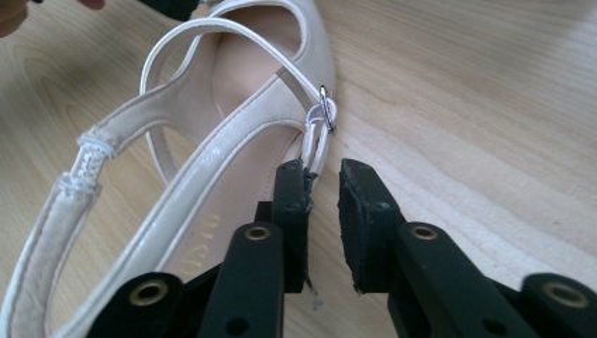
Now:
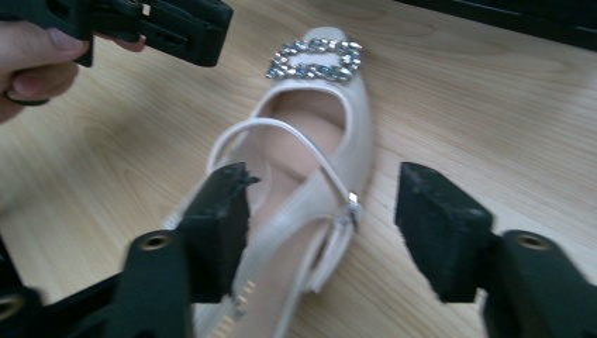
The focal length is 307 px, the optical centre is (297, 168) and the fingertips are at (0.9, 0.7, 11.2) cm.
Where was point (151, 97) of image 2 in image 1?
[103, 28]
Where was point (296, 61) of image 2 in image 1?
out of view
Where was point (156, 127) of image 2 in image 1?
[106, 59]
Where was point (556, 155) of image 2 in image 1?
[538, 93]
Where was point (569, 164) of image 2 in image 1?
[552, 103]
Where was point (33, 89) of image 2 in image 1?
out of view
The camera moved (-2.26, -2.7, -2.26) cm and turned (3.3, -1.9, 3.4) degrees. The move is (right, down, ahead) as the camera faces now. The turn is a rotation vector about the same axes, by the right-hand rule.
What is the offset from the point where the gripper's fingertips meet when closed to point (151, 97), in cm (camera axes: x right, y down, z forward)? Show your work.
Match in image 1: (103, 28)
Lens distortion: small
Without the rotation = (103, 28) rotated by (-3.3, 1.9, -3.4) degrees = (114, 62)
Shift in x = 114 - 151 = -37 px
Pixels from centre = 114 - 297 = -183 px
Depth = (focal length × move right - pixels from centre × move ahead) / shift = (307 × (-2.26) - (-183) × (-2.26)) / (-37) = (-693.82 - 413.58) / (-37) = -1107.4 / (-37) = 29.9 cm
Right of the camera = (x - centre x) × depth / focal length = (151 - 297) × 29.9 / 307 = -14.2 cm
Down from the camera = (y - centre y) × depth / focal length = (97 - 168) × 29.9 / 307 = -6.9 cm
Offset = (right, down, depth) - fingertips = (-14.2, -6.9, 29.9) - (0.9, 0.7, 11.2) = (-15.1, -7.6, 18.7) cm
Between the fingers? no
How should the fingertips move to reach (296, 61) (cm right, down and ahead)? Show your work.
Match in image 1: out of view, so can't triangulate
Depth by eye ≈ 19.4 cm
Right of the camera = (x - centre x) × depth / focal length = (296 - 297) × 19.4 / 307 = -0.1 cm
Down from the camera = (y - centre y) × depth / focal length = (61 - 168) × 19.4 / 307 = -6.8 cm
Offset = (right, down, depth) - fingertips = (-0.1, -6.8, 19.4) - (0.9, 0.7, 11.2) = (-1.0, -7.5, 8.2) cm
Between the fingers? no
